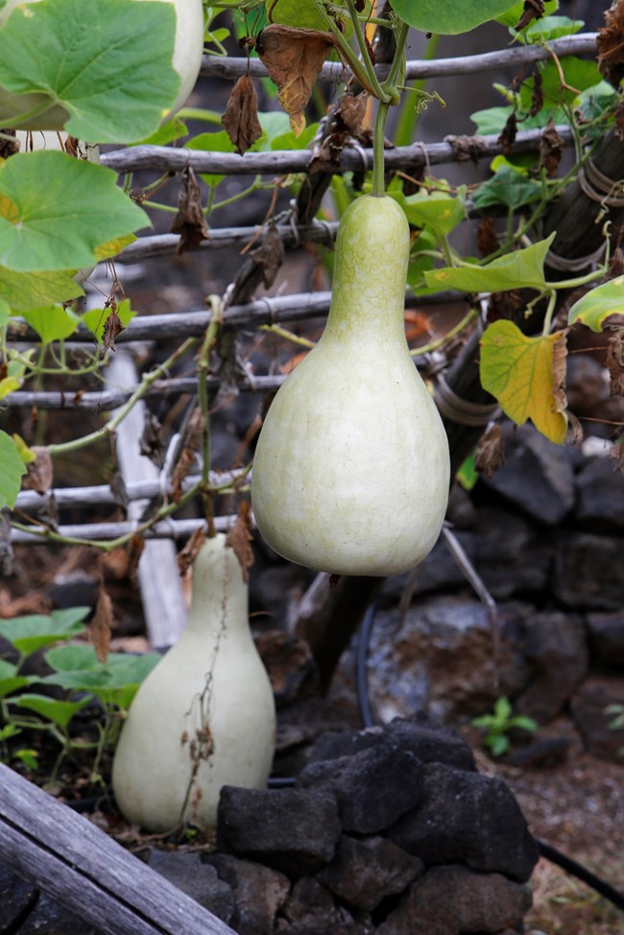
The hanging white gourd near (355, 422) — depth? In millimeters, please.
The hanging white gourd near (355, 422) has a depth from the camera of 1051mm.
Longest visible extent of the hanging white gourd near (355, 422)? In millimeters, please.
The longest visible dimension of the hanging white gourd near (355, 422) is 265mm.
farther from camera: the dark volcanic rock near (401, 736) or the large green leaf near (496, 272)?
Between the dark volcanic rock near (401, 736) and the large green leaf near (496, 272), the more distant from the lens is the dark volcanic rock.
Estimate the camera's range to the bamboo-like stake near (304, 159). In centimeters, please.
Seen from the camera, the bamboo-like stake near (304, 159) lies at a depth of 136.2cm.
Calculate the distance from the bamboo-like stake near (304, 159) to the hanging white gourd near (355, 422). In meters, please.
In the real scene, the bamboo-like stake near (304, 159) and the hanging white gourd near (355, 422) are separated by 0.399m, point to point.
